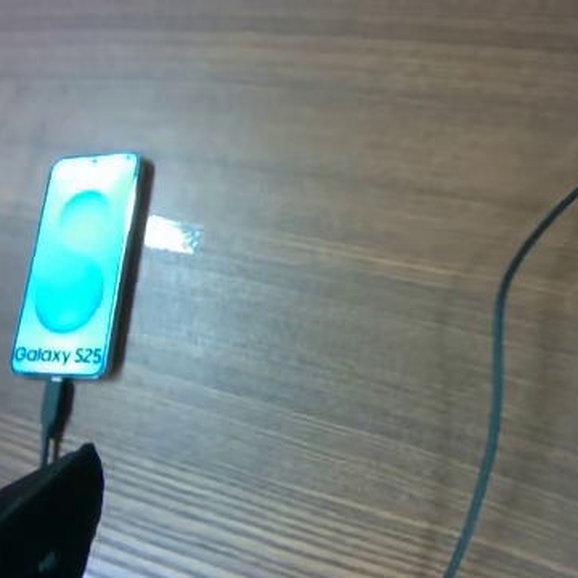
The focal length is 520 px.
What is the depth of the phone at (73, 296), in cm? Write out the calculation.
Real size ~ 14.1 cm
Edges: (59, 376), (100, 157)
Size in the image = sqrt((100 - 59)**2 + (376 - 157)**2) = 223 px
Distance = focal length * real size / size in the image = 520 * 14.1 / 223 = 32.9 cm
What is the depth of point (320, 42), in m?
0.336
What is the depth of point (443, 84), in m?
0.310
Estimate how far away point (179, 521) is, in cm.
27.6
